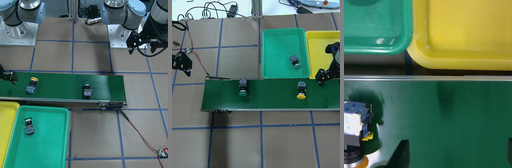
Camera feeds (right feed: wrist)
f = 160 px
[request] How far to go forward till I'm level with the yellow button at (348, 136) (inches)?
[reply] Roughly 0.4 in.
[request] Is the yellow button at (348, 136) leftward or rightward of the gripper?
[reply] Left, that's it.
